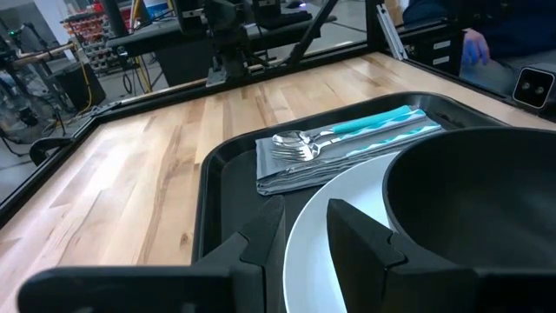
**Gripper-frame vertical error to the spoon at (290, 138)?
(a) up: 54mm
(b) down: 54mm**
b

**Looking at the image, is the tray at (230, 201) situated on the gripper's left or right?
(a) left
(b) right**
a

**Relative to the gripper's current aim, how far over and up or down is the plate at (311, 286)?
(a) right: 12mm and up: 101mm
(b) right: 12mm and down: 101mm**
b

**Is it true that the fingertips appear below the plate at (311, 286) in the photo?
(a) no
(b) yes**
a

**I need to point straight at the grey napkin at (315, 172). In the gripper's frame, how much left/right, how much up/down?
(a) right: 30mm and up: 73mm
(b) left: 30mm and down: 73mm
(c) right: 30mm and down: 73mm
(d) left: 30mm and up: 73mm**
c

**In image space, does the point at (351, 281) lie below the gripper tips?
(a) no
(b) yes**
b

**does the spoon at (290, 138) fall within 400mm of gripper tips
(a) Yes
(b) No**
a

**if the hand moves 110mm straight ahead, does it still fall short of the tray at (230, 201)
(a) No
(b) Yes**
b

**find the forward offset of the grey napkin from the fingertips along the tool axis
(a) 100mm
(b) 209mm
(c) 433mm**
b

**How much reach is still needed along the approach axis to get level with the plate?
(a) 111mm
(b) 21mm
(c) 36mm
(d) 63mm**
d

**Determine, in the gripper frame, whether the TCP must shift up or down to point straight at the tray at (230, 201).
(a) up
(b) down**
b

